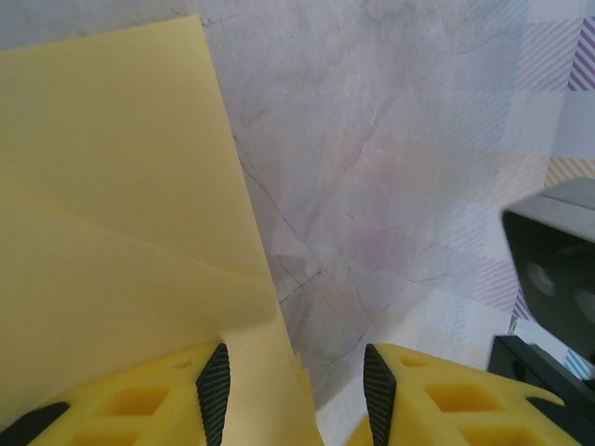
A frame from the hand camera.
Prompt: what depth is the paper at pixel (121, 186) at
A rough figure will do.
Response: approximately 7 centimetres

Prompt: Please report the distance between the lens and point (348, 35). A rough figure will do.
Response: approximately 11 centimetres

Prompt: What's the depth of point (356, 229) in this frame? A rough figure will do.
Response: approximately 14 centimetres

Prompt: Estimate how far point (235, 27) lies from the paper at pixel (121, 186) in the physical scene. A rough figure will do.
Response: approximately 4 centimetres

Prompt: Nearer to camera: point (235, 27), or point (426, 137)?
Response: point (235, 27)

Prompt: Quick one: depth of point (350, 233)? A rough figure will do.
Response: approximately 13 centimetres

